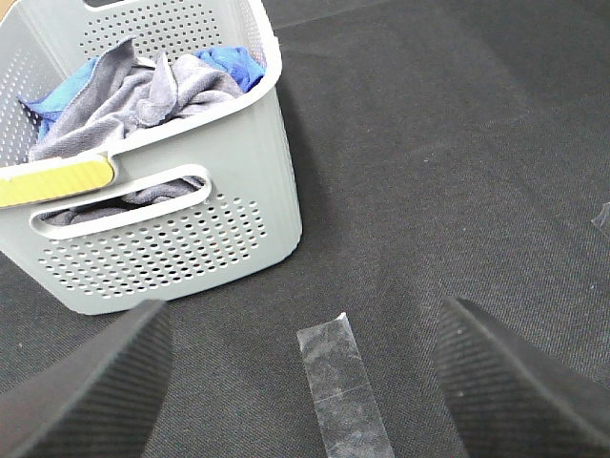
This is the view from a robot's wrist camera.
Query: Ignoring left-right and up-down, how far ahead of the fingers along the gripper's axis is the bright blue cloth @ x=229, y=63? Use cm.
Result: 42.6 cm
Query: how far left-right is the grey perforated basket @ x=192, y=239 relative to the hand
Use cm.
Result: 8.2 cm left
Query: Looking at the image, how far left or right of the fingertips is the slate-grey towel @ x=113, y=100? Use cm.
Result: 17.6 cm left
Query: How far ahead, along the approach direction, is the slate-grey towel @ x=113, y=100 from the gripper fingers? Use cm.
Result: 36.0 cm
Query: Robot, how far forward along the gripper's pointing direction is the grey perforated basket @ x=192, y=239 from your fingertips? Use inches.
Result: 9.0 in
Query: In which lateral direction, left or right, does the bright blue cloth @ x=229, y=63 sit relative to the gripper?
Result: Left
